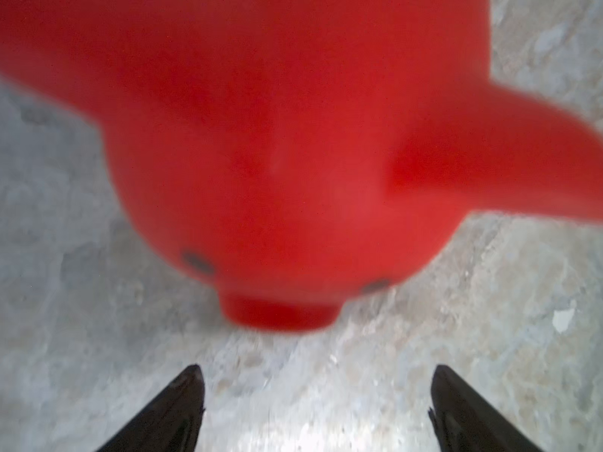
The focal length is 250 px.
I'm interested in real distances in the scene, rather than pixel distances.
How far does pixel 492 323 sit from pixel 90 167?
0.763 ft

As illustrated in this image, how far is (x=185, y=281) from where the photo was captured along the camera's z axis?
128 millimetres

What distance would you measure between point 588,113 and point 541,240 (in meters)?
0.096

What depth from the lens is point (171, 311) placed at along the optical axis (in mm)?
126

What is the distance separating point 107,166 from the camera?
0.125 m

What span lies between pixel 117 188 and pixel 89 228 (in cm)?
2.5

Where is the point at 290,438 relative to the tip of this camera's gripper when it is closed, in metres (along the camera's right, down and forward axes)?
(-0.011, 0.050, 0.034)

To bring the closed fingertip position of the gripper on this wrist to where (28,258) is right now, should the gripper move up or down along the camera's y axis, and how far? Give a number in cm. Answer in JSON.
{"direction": "up", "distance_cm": 3.9}

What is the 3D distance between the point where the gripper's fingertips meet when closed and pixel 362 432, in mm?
71

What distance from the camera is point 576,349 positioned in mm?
156

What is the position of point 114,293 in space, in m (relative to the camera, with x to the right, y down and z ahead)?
(-0.087, 0.030, 0.123)

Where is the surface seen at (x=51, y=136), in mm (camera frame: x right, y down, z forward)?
(-114, -38, 124)

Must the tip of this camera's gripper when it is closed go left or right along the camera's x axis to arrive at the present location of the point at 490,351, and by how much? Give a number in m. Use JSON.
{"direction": "right", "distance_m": 0.110}

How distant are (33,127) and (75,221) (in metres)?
0.044

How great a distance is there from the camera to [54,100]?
11.9 centimetres

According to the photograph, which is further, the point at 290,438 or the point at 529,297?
the point at 529,297

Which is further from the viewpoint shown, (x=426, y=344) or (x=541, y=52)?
(x=541, y=52)

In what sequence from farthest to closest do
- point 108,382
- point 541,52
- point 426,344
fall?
1. point 541,52
2. point 426,344
3. point 108,382

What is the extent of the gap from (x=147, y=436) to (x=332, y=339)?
89mm

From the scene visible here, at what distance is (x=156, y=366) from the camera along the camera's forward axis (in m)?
0.123

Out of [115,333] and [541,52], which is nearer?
[115,333]

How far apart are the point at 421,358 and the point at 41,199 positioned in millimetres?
204

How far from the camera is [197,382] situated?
89 mm

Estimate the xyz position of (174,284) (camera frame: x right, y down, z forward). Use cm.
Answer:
(-6.1, 2.7, 12.7)

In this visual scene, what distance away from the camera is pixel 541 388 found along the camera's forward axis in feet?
0.494

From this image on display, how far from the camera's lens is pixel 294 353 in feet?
0.430

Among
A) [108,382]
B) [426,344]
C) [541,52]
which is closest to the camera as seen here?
[108,382]
